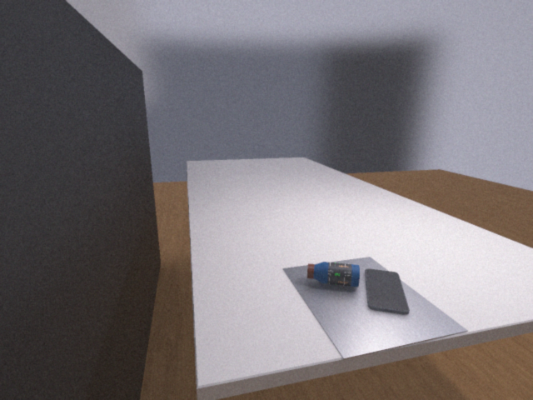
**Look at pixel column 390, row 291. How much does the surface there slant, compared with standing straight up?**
90 deg.

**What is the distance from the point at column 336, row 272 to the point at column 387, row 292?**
10cm.

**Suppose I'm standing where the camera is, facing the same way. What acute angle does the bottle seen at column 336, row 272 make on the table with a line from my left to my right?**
11 deg.

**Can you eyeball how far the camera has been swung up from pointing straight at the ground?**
74 deg.

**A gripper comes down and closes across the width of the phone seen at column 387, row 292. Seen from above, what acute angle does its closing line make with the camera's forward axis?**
76 deg.

